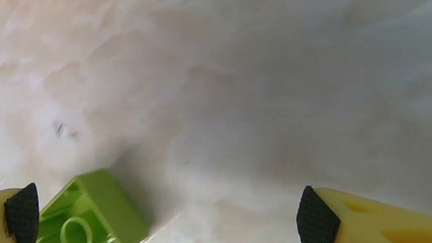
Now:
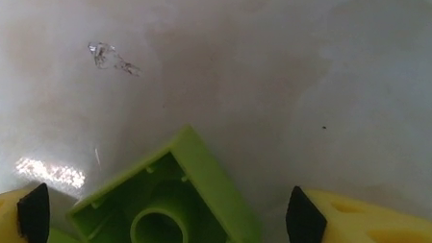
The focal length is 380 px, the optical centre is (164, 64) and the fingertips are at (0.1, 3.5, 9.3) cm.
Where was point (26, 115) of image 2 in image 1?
[21, 171]
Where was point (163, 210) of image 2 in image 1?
[76, 218]
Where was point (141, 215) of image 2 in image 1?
[67, 222]
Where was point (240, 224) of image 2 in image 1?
[122, 225]
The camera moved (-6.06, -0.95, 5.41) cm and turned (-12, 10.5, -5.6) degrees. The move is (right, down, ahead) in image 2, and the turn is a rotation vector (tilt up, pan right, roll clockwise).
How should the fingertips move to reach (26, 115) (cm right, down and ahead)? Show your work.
In image 1: (21, 171)
Lens distortion: small
Corrected for the turn = (21, 171) rotated by (12, -10.5, 5.6) degrees = (-66, 76)
Shift in x = -66 − 26 = -92 px
Pixels from centre = -66 − 164 = -230 px
Depth = (focal length × move right − pixels from centre × move ahead) ÷ shift = (380 × (-6.06) − (-230) × 5.41) ÷ (-92) = (-2302.8 − (-1244.3)) ÷ (-92) = -1058.5 ÷ (-92) = 11.5 cm
Right of the camera = (x − centre x) × depth ÷ focal length = (26 − 164) × 11.5 ÷ 380 = -4.2 cm
Down from the camera = (y − centre y) × depth ÷ focal length = (115 − 64) × 11.5 ÷ 380 = 1.5 cm
Offset = (right, down, depth) − fingertips = (-4.2, 1.5, 11.5) − (0.1, 3.5, 9.3) = (-4.3, -2.0, 2.2) cm
Would closing now pinch that exact spot? no
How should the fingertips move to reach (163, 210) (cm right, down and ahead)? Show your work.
In image 1: (76, 218)
Lens distortion: small
Corrected for the turn = (76, 218) rotated by (12, -10.5, 5.6) degrees = (-5, 125)
Shift in x = -5 − 163 = -168 px
Pixels from centre = -5 − 164 = -169 px
Depth = (focal length × move right − pixels from centre × move ahead) ÷ shift = (380 × (-6.06) − (-169) × 5.41) ÷ (-168) = (-2302.8 − (-914.29)) ÷ (-168) = -1388.51 ÷ (-168) = 8.3 cm
Right of the camera = (x − centre x) × depth ÷ focal length = (163 − 164) × 8.3 ÷ 380 = 0.0 cm
Down from the camera = (y − centre y) × depth ÷ focal length = (210 − 64) × 8.3 ÷ 380 = 3.2 cm
Offset = (right, down, depth) − fingertips = (0.0, 3.2, 8.3) − (0.1, 3.5, 9.3) = (-0.1, -0.3, -1.0) cm
Would closing now pinch that exact spot? yes
